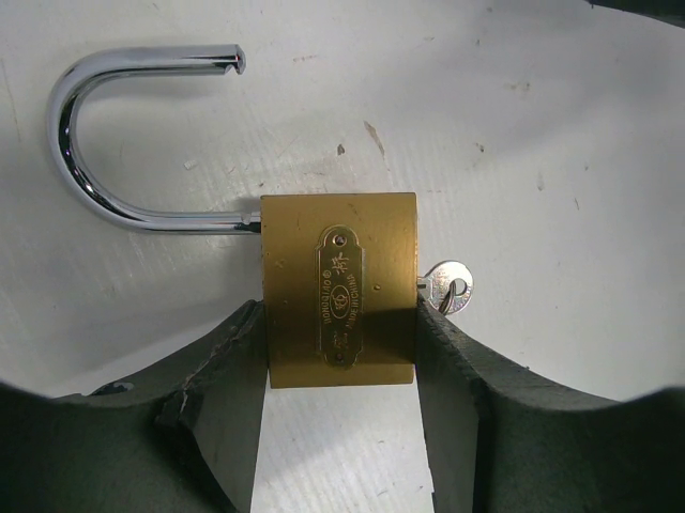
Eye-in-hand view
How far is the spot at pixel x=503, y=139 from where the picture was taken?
Close to 8.0 in.

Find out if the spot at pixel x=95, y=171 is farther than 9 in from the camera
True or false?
False

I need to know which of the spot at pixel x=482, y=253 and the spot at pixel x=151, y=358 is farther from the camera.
My answer is the spot at pixel x=482, y=253.

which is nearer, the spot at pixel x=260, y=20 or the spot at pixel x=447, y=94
The spot at pixel x=260, y=20, by the look of it.

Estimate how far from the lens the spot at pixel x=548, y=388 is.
About 2.9 in from the camera.

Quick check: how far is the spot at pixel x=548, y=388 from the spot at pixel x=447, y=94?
I'd say 5.9 in.

